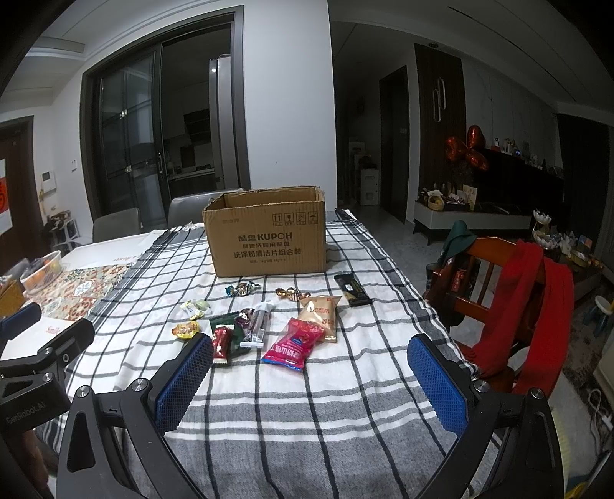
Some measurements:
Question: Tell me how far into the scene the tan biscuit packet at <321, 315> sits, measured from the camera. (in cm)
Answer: about 32.7 centimetres

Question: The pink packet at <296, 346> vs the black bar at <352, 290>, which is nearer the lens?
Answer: the pink packet

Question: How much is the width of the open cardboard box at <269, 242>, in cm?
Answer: about 23.0 centimetres

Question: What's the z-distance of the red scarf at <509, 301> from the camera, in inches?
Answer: about 15.2 inches

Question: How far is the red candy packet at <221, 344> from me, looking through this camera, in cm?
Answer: about 28.3 centimetres

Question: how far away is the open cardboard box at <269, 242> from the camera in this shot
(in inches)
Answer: about 17.4 inches

